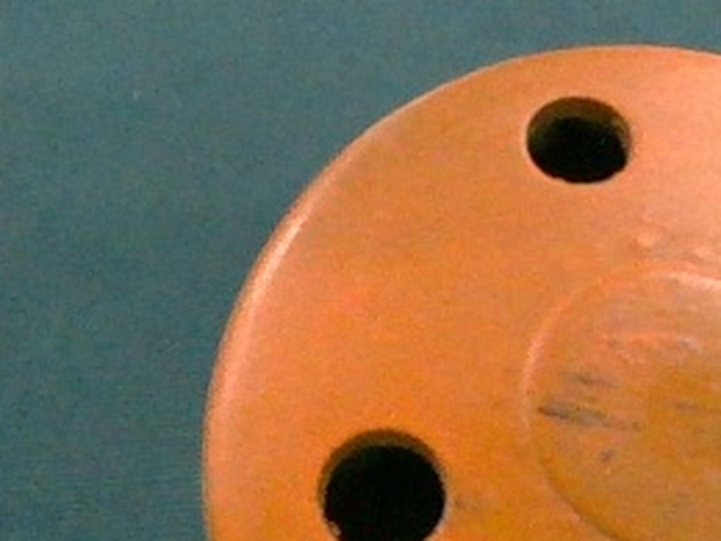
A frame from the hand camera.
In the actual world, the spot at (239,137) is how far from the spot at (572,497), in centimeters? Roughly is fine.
39 cm
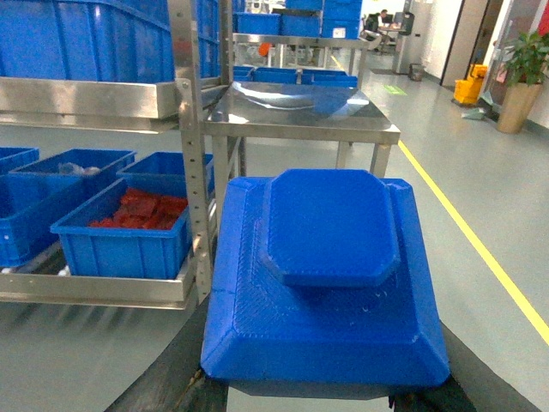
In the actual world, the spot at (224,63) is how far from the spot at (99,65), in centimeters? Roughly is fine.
77 cm
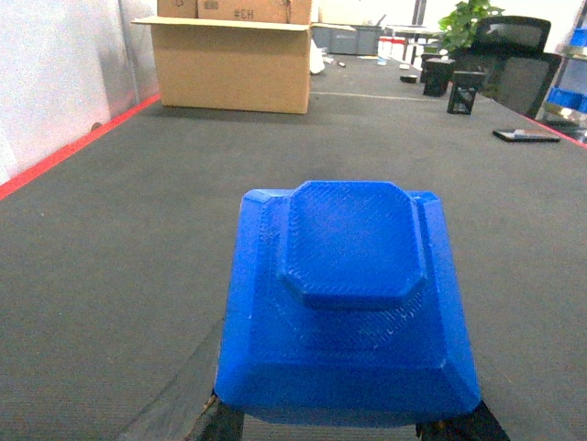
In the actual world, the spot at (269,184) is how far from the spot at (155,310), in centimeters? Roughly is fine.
36 cm
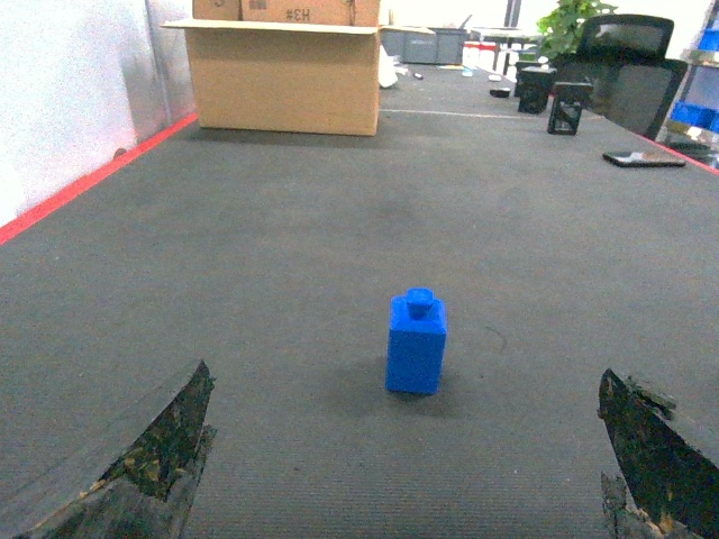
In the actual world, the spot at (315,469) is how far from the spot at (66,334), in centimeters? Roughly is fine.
30 cm
